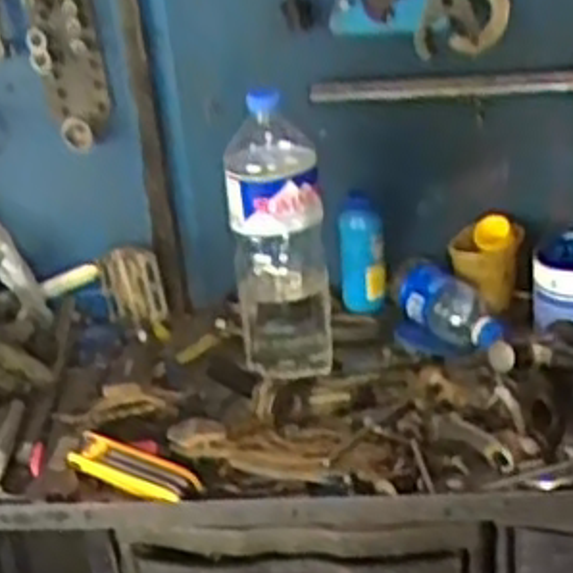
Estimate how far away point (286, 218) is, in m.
1.118
